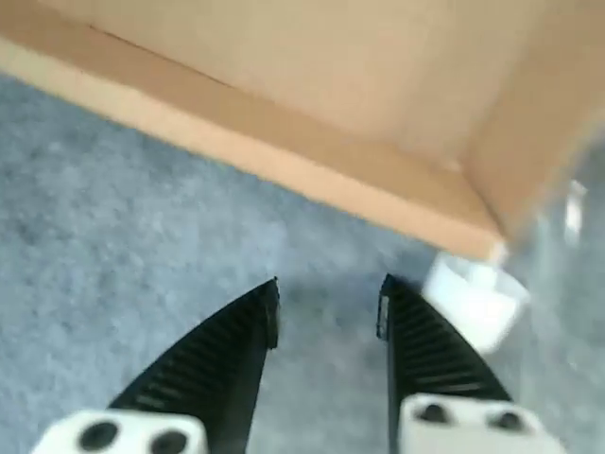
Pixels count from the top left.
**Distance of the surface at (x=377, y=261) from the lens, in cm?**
12.2 cm

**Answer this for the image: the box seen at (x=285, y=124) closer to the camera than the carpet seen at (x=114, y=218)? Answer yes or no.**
Yes

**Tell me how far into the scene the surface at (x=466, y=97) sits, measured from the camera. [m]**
0.103 m

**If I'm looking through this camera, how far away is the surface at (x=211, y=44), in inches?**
4.0 in

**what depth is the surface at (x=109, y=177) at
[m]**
0.119 m

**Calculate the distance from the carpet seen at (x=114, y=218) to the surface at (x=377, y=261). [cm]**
7.7 cm

